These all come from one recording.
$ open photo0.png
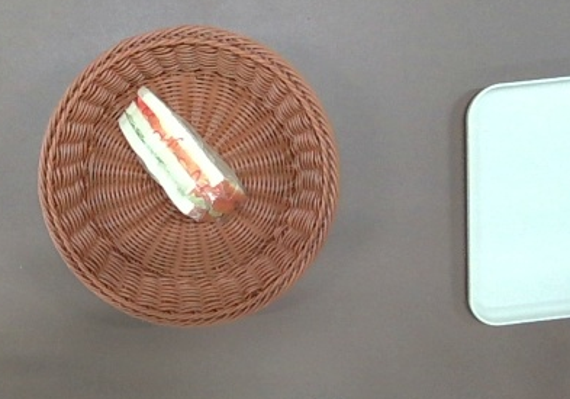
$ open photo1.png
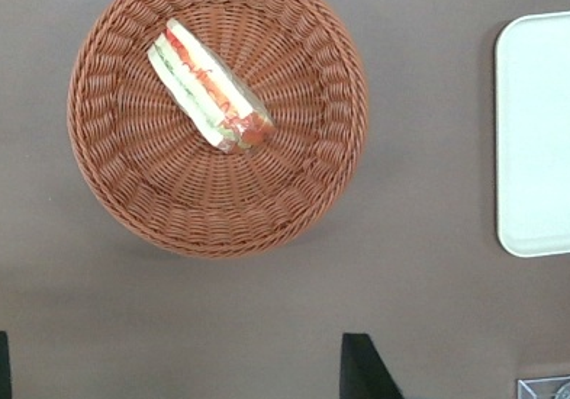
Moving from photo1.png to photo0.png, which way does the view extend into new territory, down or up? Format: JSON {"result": "up"}
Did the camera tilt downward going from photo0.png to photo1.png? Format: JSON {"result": "yes"}
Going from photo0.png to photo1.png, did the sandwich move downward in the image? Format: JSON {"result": "no"}
